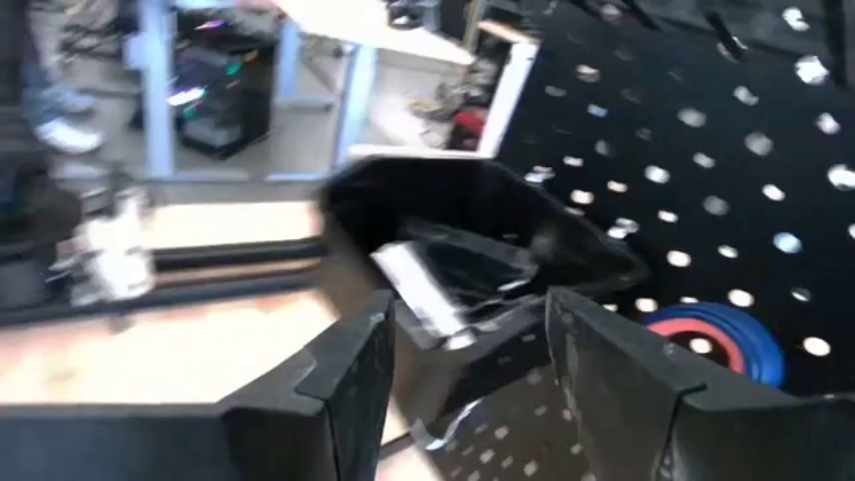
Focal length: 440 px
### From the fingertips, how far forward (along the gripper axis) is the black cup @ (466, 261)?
Approximately 8.3 cm.

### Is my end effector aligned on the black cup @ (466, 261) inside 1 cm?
No.

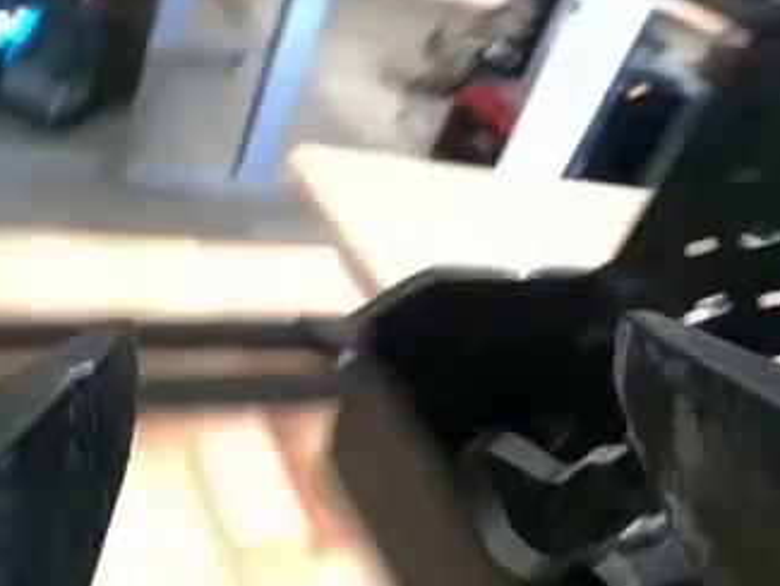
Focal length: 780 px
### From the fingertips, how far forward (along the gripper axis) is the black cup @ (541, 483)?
Approximately 5.9 cm.

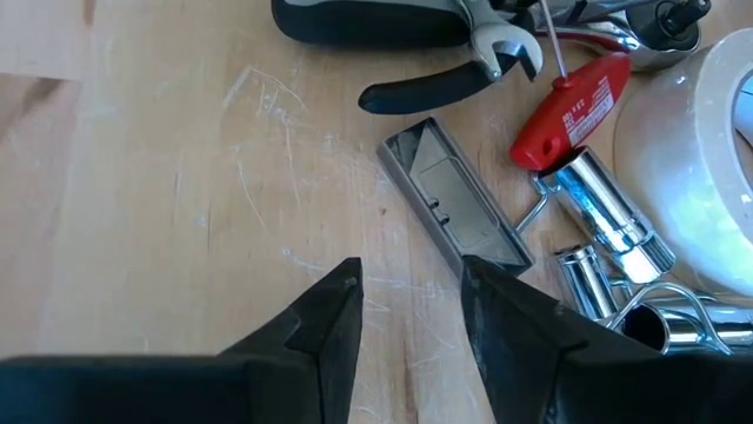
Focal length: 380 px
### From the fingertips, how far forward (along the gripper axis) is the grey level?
Approximately 3.1 cm.

